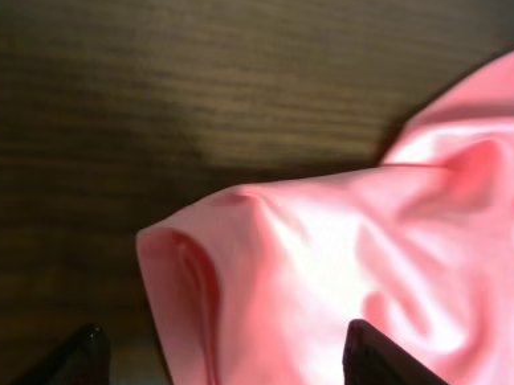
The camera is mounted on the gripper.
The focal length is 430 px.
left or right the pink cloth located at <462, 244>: Right
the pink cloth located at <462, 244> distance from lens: 0.16 m
